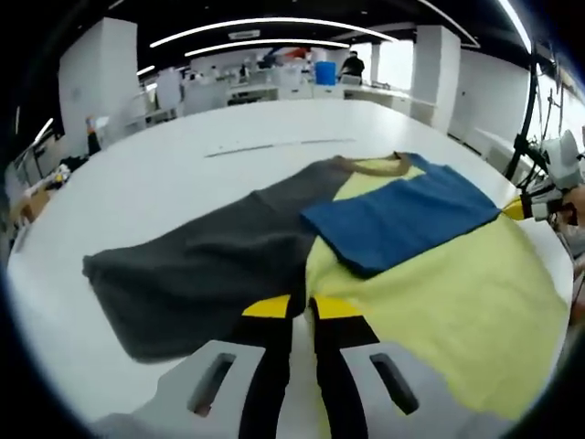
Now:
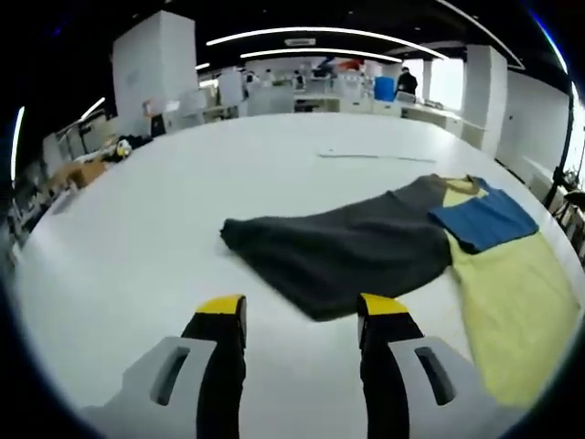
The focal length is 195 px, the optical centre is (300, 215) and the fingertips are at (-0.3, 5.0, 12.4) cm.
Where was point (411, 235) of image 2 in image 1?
[258, 256]
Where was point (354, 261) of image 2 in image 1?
[170, 300]
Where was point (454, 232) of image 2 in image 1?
[333, 244]
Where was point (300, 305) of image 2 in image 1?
[129, 344]
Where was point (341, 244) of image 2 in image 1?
[160, 279]
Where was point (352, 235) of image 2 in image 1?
[177, 265]
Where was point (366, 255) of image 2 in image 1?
[184, 293]
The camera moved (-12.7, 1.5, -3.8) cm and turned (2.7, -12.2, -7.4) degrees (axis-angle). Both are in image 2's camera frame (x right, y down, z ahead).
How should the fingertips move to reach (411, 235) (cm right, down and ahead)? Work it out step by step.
Match in image 1: (258, 256)
Lens distortion: too large to triangulate
Estimated depth ≈ 18.4 cm
Right of the camera ≈ 12.0 cm
Down from the camera ≈ 2.2 cm
From the fingertips = (right, down, depth) - fingertips = (12.0, 2.2, 18.4) - (-0.3, 5.0, 12.4) = (12.3, -2.8, 6.0) cm
Between the fingers? no
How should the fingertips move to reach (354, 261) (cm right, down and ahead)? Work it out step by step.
Match in image 1: (170, 300)
Lens distortion: too large to triangulate
Estimated depth ≈ 16.4 cm
Right of the camera ≈ 4.8 cm
Down from the camera ≈ 4.0 cm
From the fingertips = (right, down, depth) - fingertips = (4.8, 4.0, 16.4) - (-0.3, 5.0, 12.4) = (5.1, -1.0, 4.0) cm
Between the fingers? no
